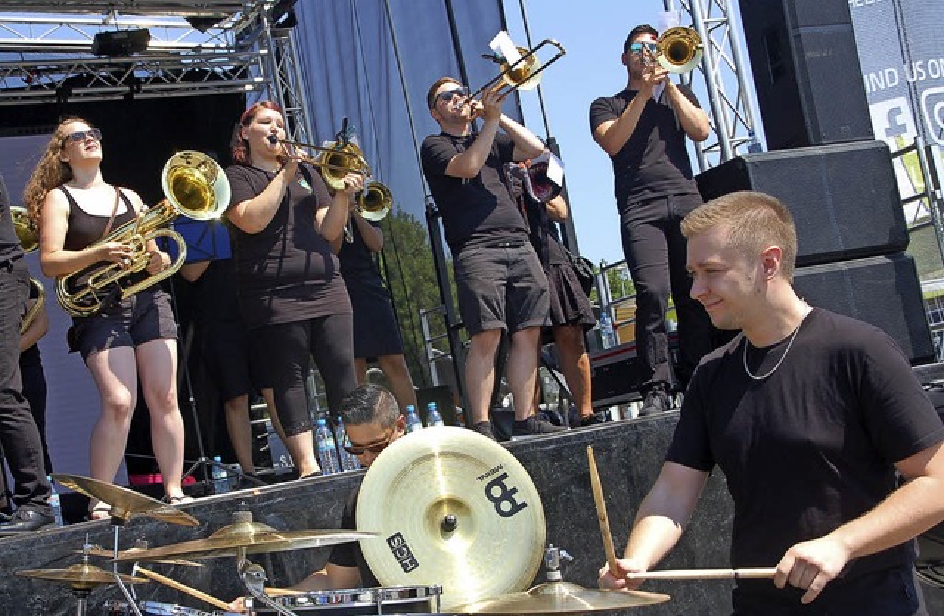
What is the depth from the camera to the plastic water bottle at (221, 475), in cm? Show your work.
Edge pixels: (217, 456), (223, 493)
Physical span across the line of sight ≈ 22.6 cm
Span in pixels = √((223 - 217)² + (493 - 456)²) = 37 px
Focal length ≈ 1250 px
Depth = focal length × physical span / span in pixels = 1250 × 22.6 / 37 = 763.5 cm
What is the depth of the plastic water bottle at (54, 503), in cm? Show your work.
Edge pixels: (48, 475), (61, 526)
Physical span across the line of sight ≈ 23.3 cm
Span in pixels = √((61 - 48)² + (526 - 475)²) = 53 px
Depth = focal length × physical span / span in pixels = 1250 × 23.3 / 53 = 549.5 cm
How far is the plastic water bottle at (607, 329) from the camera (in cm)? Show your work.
Edge pixels: (603, 310), (610, 347)
Physical span across the line of sight ≈ 28.6 cm
Span in pixels = √((610 - 603)² + (347 - 310)²) = 38 px
Depth = focal length × physical span / span in pixels = 1250 × 28.6 / 38 = 940.8 cm
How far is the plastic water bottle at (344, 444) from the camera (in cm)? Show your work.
Edge pixels: (337, 418), (357, 470)
Physical span across the line of sight ≈ 30.2 cm
Span in pixels = √((357 - 337)² + (470 - 418)²) = 56 px
Depth = focal length × physical span / span in pixels = 1250 × 30.2 / 56 = 674.1 cm
